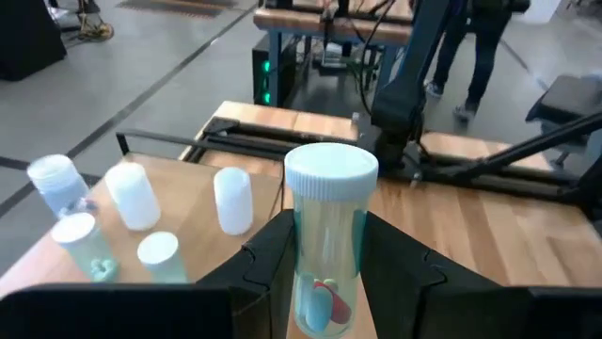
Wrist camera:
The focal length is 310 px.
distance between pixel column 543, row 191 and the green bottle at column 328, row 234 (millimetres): 648
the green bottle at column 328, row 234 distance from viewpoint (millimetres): 91
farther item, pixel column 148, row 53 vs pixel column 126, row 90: pixel column 148, row 53
